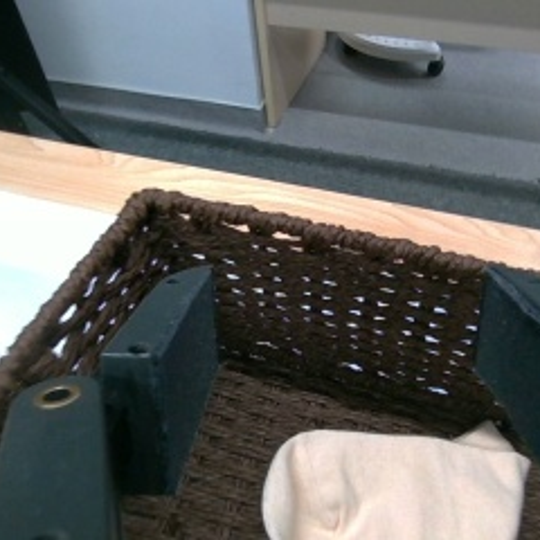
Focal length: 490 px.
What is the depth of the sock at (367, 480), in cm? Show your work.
Physical span: about 12.1 cm
Edge pixels: (266, 480), (525, 480)
Span in the image = 525 - 266 = 259 px
Depth = focal length * physical span / span in the image = 490 * 12.1 / 259 = 22.9 cm
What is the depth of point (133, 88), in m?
1.551
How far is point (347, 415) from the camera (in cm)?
26.8
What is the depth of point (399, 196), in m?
1.315
